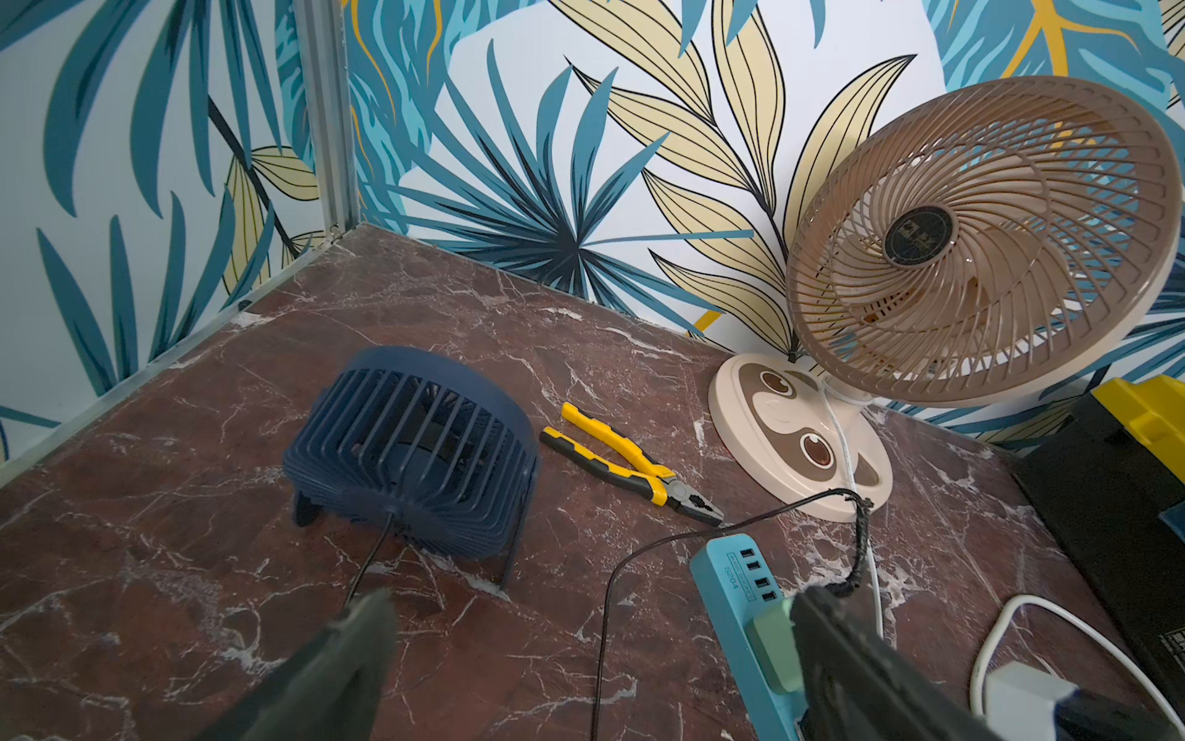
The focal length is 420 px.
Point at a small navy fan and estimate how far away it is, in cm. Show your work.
Location: (411, 455)
Edge pixels: (306, 421), (533, 491)
Size in pixels = √((533 − 306)² + (491 − 421)²) = 238 px
Actual size ≈ 12.9 cm
Distance = focal length × actual size ÷ size in pixels = 420 × 12.9 ÷ 238 = 22.8 cm
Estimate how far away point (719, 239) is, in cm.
52.8
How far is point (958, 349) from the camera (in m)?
0.309
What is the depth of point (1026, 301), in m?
0.282
